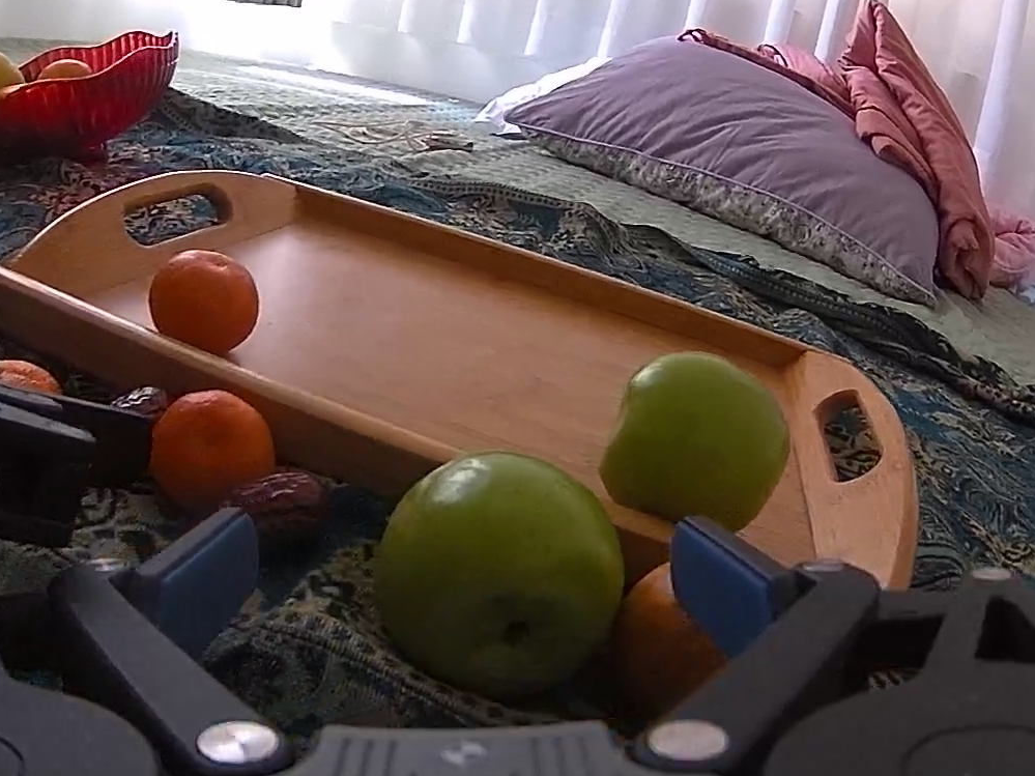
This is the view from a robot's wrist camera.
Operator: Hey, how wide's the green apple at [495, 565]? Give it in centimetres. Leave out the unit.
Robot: 5.6
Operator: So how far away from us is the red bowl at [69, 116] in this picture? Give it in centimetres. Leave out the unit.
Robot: 46.7
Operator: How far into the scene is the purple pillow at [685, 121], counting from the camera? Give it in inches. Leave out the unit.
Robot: 41.0
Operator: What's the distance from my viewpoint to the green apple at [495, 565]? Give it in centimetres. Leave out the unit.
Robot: 16.0
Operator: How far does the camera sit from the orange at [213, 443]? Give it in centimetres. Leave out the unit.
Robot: 20.0
